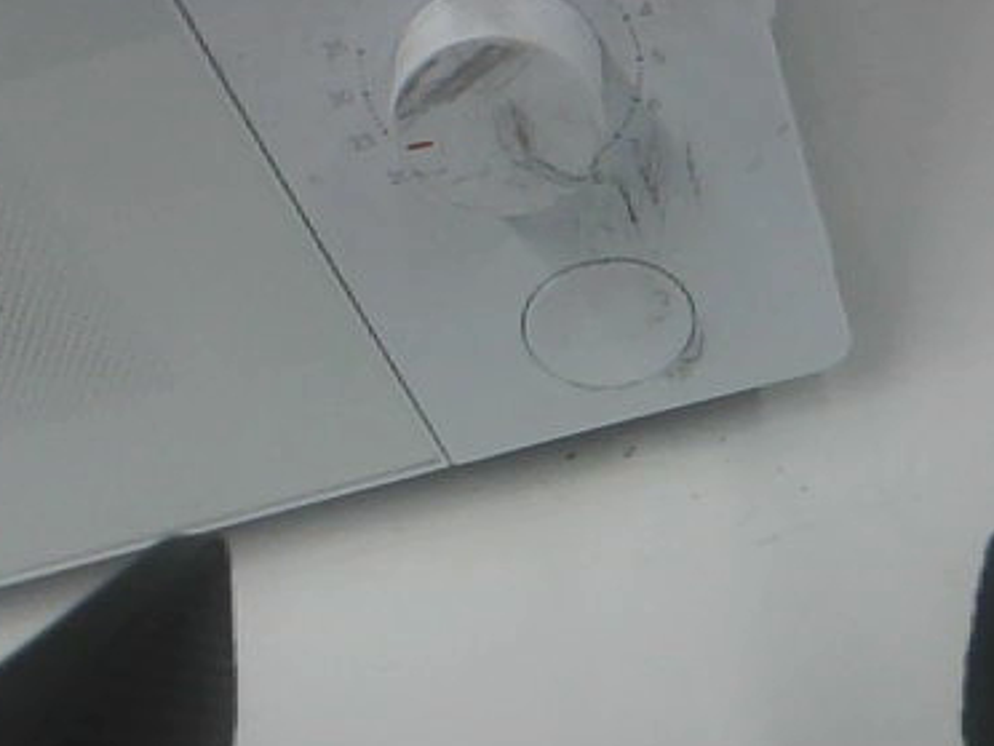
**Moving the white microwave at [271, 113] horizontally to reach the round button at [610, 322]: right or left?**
right

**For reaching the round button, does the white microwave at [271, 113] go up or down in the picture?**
down

